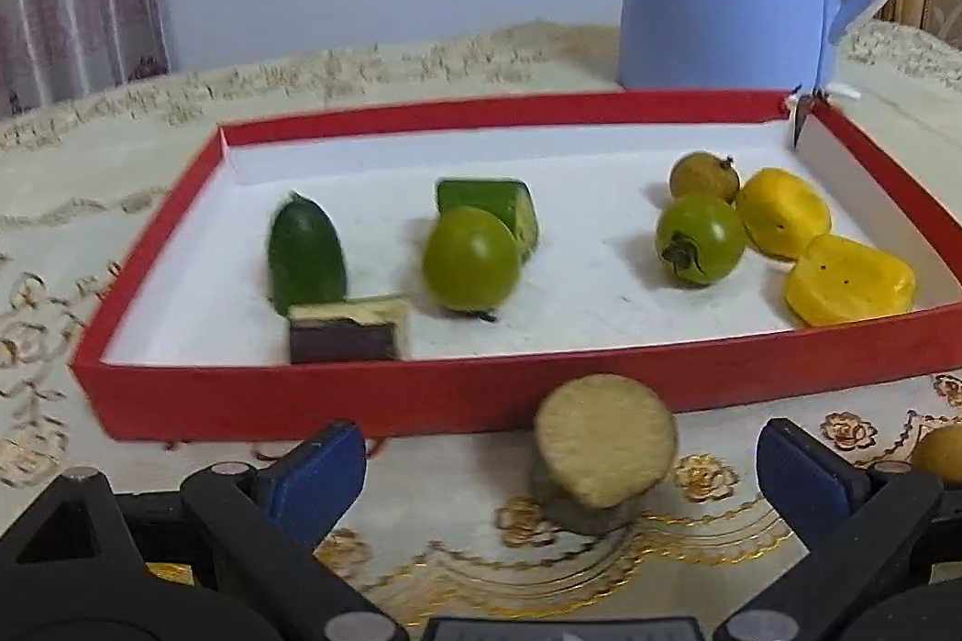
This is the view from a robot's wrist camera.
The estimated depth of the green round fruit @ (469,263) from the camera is 8.9 inches.
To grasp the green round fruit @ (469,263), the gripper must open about 1.3 inches.
